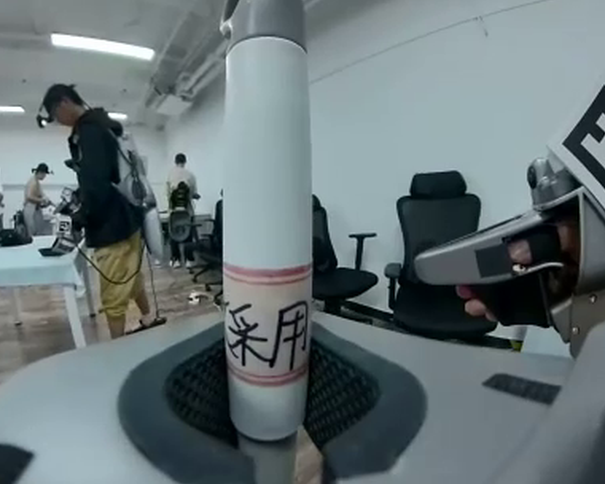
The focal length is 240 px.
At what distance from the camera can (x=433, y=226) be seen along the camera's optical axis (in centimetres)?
144.1

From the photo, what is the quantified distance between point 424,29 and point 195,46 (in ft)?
9.280

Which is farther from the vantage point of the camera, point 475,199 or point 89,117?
point 475,199

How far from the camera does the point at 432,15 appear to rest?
45.98 inches

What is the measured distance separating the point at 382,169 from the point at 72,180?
533.4 centimetres

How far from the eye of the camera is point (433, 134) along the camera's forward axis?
56.81 inches

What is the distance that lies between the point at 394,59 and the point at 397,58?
28mm

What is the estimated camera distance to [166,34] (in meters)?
2.164

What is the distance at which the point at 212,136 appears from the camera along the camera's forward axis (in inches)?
133.53

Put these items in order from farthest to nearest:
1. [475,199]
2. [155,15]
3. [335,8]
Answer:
1. [155,15]
2. [335,8]
3. [475,199]

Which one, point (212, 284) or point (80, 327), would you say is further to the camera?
point (212, 284)

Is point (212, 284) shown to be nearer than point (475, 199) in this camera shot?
No

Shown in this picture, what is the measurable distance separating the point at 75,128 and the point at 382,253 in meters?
2.139

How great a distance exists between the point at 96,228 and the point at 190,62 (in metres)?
3.063

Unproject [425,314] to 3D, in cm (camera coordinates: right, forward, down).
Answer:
(60.8, 117.0, 36.9)

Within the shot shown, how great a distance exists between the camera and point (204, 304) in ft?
7.192

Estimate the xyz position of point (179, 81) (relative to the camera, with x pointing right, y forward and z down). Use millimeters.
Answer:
(-1875, 2859, -2443)

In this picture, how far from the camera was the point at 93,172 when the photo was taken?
33.87 inches

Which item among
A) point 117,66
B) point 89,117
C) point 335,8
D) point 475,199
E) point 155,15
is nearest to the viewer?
point 89,117

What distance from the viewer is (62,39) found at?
1.091 meters

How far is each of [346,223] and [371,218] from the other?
0.237 meters

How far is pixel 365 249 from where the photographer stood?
1961 millimetres

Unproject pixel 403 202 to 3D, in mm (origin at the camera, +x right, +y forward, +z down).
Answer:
(659, 1525, -235)
